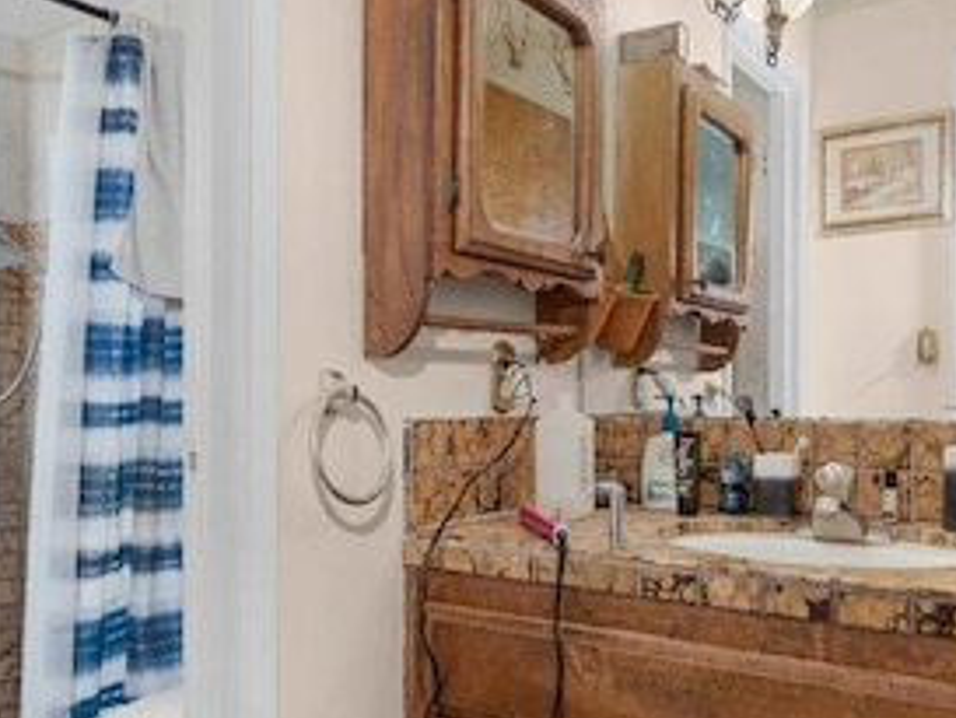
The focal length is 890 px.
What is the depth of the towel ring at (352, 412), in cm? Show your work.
Edges: (344, 373), (351, 511)
Actual span ~ 20.2 cm
Span in pixels = sqrt((351 - 344)**2 + (511 - 373)**2) = 138 px
Distance from the camera = focal length * actual span / span in pixels = 890 * 20.2 / 138 = 130.3 cm
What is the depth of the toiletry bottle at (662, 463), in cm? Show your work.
Edges: (667, 399), (664, 510)
Actual span ~ 21.4 cm
Span in pixels = sqrt((667 - 664)**2 + (510 - 399)**2) = 111 px
Distance from the camera = focal length * actual span / span in pixels = 890 * 21.4 / 111 = 171.6 cm
